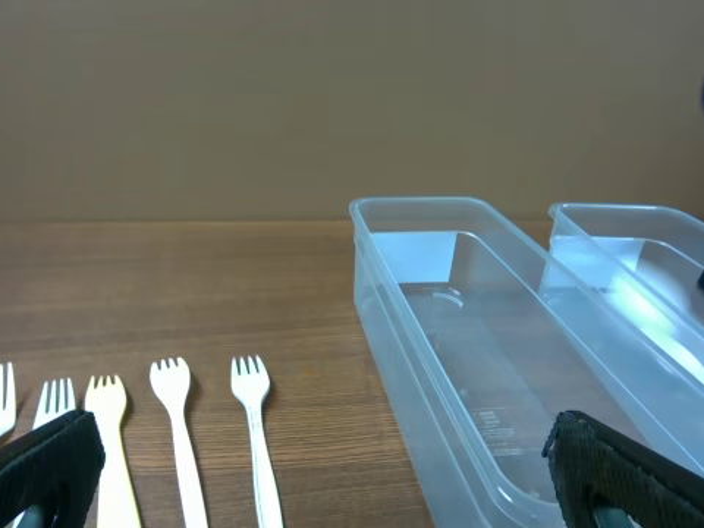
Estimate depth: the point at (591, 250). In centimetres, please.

About 46.6cm

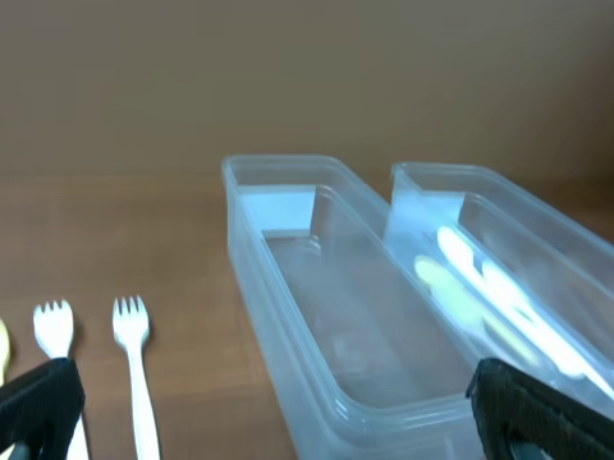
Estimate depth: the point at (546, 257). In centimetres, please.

About 42.8cm

